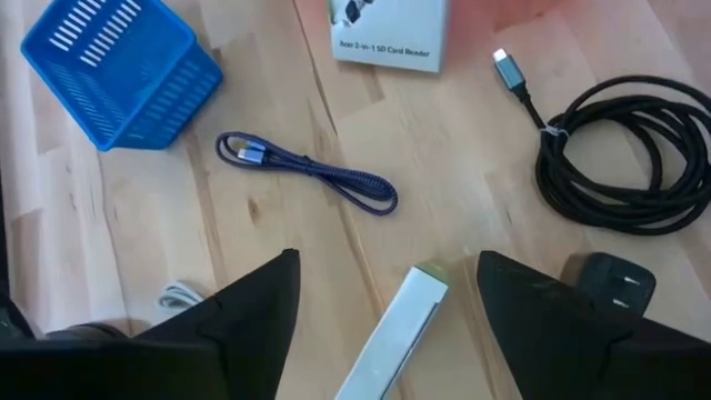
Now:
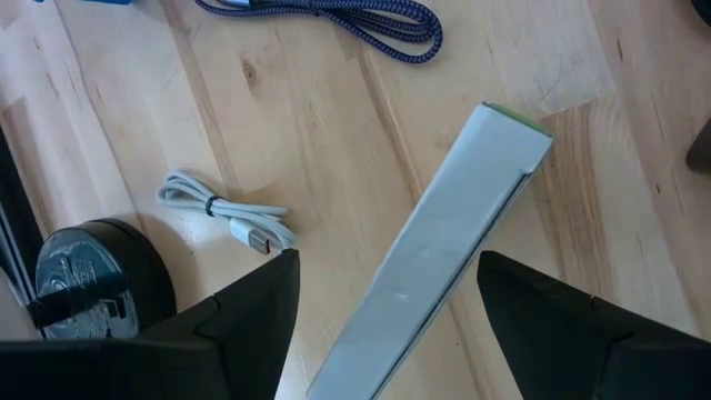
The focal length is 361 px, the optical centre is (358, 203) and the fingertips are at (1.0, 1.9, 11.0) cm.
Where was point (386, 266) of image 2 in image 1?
[365, 353]
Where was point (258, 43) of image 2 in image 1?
[262, 188]
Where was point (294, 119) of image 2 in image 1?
[286, 245]
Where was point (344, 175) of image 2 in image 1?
[323, 293]
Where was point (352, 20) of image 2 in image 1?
[335, 182]
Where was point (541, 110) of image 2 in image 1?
[464, 252]
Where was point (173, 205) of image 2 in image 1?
[169, 311]
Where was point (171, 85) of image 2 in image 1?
[185, 211]
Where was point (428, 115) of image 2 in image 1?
[387, 250]
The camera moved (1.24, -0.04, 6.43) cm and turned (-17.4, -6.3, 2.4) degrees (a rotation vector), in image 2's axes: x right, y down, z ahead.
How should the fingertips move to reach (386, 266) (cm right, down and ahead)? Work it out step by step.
In image 1: (365, 353)
Lens distortion: small, but the shift is too small to rely on once the turn is undone
Depth by eye ~ 7.8 cm
Right of the camera = (x - centre x) * depth / focal length = (386 - 358) * 7.8 / 361 = 0.6 cm
Down from the camera = (y - centre y) * depth / focal length = (266 - 203) * 7.8 / 361 = 1.4 cm
From the fingertips = (right, down, depth) - fingertips = (0.6, 1.4, 7.8) - (1.0, 1.9, 11.0) = (-0.4, -0.5, -3.2) cm
Between the fingers? maybe
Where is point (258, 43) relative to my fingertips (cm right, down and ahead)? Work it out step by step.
In image 1: (262, 188)
Lens distortion: small
Without the rotation = (262, 188) rotated by (17.4, 6.3, -2.4) degrees = (296, 78)
Parallax in x = 296 - 258 = 38 px
Pixels from centre = 296 - 358 = -62 px
Depth = (focal length * move right - pixels from centre * move ahead) / parallax = (361 * 1.24 - (-62) * 6.43) / 38 = (447.64 - (-398.66)) / 38 = 846.3 / 38 = 22.3 cm
Right of the camera = (x - centre x) * depth / focal length = (258 - 358) * 22.3 / 361 = -6.2 cm
Down from the camera = (y - centre y) * depth / focal length = (43 - 203) * 22.3 / 361 = -9.9 cm
From the fingertips = (right, down, depth) - fingertips = (-6.2, -9.9, 22.3) - (1.0, 1.9, 11.0) = (-7.2, -11.8, 11.3) cm
Between the fingers? no
